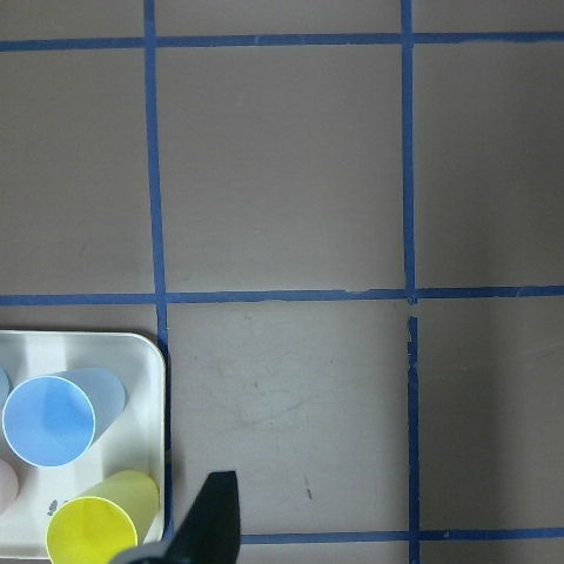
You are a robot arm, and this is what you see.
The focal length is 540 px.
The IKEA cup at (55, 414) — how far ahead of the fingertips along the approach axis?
317mm forward.
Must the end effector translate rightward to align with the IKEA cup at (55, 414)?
no
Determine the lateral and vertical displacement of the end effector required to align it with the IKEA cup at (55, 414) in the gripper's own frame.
288mm left, then 96mm down.
